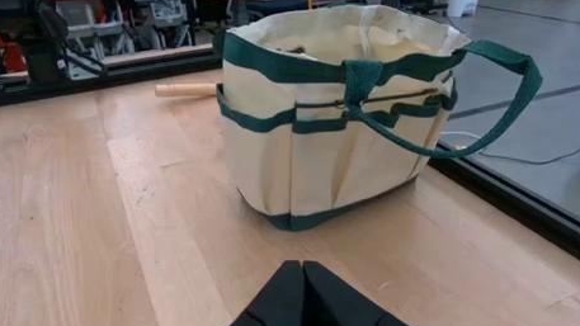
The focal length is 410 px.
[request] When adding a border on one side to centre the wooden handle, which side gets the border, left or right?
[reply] left
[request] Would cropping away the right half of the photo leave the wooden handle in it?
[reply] yes
